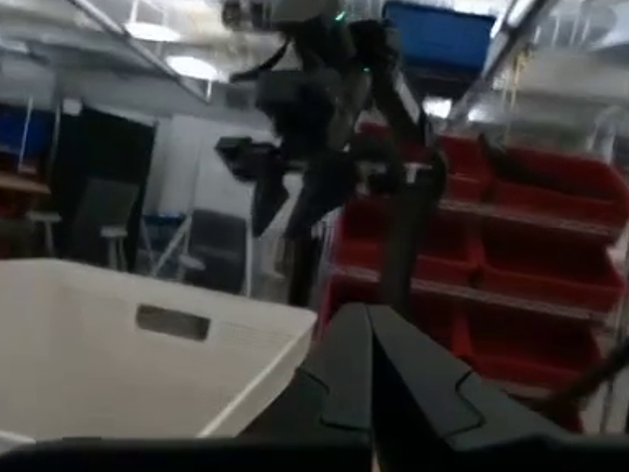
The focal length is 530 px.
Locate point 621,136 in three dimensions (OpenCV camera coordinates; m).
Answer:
(2.273, -0.731, 3.840)

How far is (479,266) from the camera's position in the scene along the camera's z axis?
1.869m

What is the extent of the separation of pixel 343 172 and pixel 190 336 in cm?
22.3

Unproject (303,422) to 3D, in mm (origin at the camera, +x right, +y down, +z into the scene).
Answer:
(-1, 22, 61)

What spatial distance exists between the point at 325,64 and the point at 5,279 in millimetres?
356

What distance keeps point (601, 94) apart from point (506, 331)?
2792mm

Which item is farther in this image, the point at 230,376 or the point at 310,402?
the point at 230,376

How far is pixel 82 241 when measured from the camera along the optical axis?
3.500 m

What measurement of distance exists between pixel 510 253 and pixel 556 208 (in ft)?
0.784

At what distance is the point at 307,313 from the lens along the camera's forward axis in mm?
512

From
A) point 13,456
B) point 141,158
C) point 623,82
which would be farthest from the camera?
point 141,158

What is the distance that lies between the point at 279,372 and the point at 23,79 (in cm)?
603.9

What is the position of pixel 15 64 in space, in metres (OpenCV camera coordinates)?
(-2.998, -1.717, 5.369)

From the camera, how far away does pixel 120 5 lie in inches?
183.49

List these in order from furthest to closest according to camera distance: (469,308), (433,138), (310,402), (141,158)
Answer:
(141,158) > (469,308) > (433,138) > (310,402)

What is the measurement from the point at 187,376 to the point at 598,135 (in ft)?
13.550

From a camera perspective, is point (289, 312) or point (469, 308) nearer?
point (289, 312)

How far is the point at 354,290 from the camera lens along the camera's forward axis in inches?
80.94

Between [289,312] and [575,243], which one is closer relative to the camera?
[289,312]

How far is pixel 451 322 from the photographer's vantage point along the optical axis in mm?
1924

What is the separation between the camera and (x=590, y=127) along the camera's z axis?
12.792 ft

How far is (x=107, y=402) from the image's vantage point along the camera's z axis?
534 millimetres

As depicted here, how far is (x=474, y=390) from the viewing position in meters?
0.069
